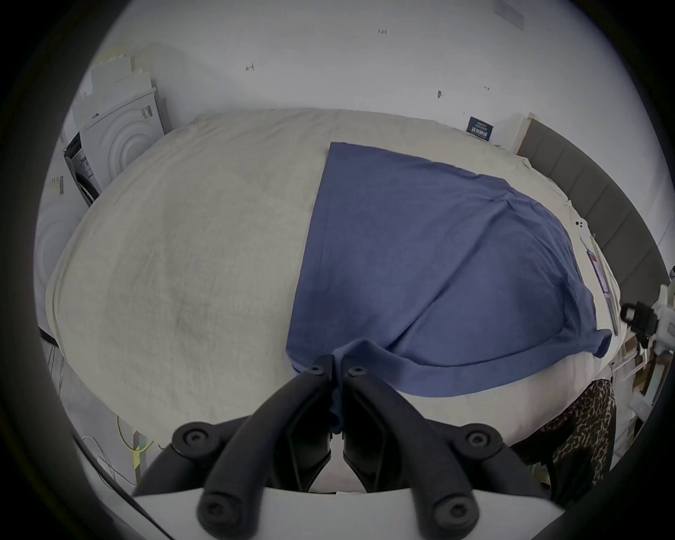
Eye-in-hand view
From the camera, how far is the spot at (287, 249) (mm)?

222 mm

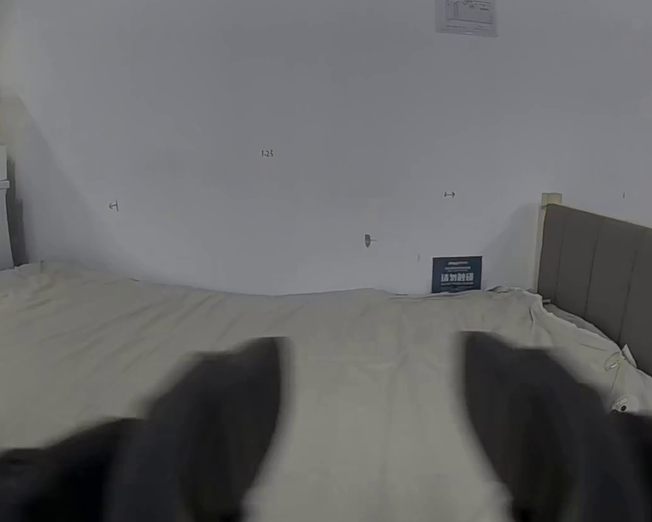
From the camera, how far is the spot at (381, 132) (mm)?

1090 mm

